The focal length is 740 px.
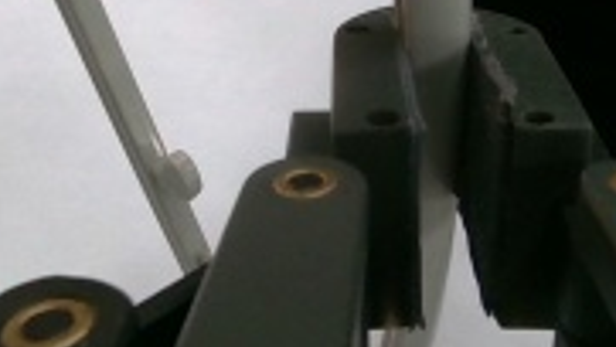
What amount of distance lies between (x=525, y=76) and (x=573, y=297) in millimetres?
28

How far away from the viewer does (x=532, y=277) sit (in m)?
0.089

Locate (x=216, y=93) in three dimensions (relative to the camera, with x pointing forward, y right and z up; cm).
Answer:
(33.5, -4.0, 3.6)

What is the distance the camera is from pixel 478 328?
333mm

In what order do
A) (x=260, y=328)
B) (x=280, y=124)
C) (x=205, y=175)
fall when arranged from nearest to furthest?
(x=260, y=328)
(x=205, y=175)
(x=280, y=124)

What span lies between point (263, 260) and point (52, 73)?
0.247 metres

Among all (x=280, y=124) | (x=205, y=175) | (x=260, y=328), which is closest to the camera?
(x=260, y=328)

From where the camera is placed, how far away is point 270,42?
1.240 ft

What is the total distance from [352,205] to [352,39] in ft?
0.129

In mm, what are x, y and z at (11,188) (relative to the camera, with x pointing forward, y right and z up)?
(255, -96, -5)

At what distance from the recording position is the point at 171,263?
268mm

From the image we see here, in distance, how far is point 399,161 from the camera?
8.5 centimetres

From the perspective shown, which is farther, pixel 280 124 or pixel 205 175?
pixel 280 124

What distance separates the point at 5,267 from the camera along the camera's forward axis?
0.238 m

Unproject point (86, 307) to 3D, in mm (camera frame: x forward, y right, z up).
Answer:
(69, -19, -12)

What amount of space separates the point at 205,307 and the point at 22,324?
1.6 centimetres

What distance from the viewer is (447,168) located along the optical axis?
109 mm

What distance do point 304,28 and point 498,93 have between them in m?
0.320

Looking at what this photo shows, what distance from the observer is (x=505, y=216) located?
86 mm

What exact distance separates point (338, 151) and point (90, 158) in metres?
0.210

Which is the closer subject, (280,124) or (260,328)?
(260,328)

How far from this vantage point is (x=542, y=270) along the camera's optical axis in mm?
88
